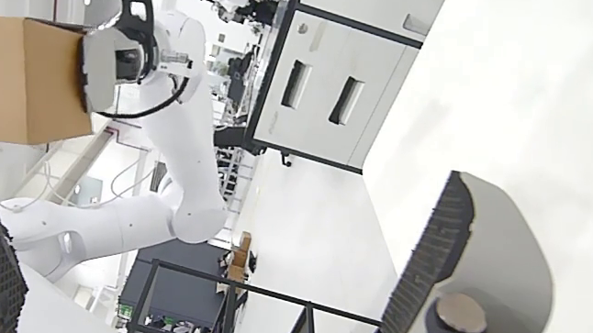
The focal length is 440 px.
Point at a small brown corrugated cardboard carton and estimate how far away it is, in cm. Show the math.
Location: (6, 77)
Edge pixels: (11, 17), (11, 141)
Size in the image = 141 - 17 = 124 px
Real size ≈ 7.7 cm
Distance from the camera = focal length * real size / size in the image = 440 * 7.7 / 124 = 27.3 cm
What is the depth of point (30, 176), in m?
6.281
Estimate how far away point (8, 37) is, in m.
0.267
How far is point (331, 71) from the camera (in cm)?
106.4
